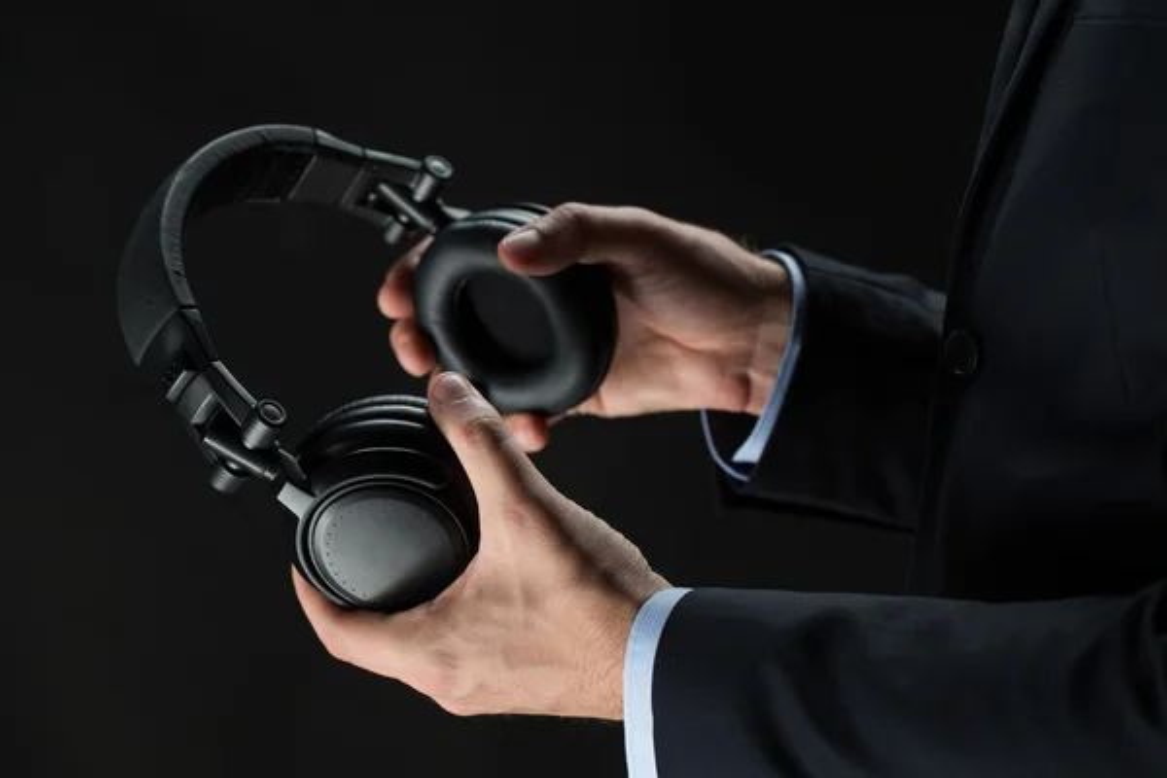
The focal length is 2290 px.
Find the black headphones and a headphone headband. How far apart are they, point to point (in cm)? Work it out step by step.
Black headphones: at (366, 444), depth ≈ 88.3 cm
Headphone headband: at (172, 296), depth ≈ 89.3 cm
Gap across the image ≈ 9.6 cm
Depth gap = 89.3 - 88.3 = 1.0 cm
Total distance = √(gap across the image² + depth gap²) = √(9.6² + 1.0²) = 9.7 cm
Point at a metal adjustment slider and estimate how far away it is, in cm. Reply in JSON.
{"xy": [417, 199], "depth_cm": 105.4}
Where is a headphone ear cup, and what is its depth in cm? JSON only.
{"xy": [384, 506], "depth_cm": 87.3}
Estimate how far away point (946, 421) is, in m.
0.941
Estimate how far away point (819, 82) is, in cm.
146.1
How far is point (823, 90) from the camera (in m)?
1.463
